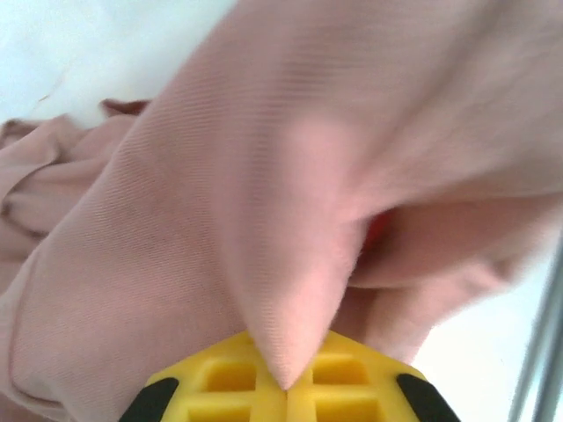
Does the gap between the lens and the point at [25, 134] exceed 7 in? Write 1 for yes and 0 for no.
1
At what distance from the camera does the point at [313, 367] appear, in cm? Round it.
7 cm
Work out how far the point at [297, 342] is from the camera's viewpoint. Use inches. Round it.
3 in
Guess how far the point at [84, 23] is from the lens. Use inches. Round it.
14 in
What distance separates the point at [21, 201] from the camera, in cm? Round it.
21 cm
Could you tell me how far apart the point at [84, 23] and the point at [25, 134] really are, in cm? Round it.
16 cm
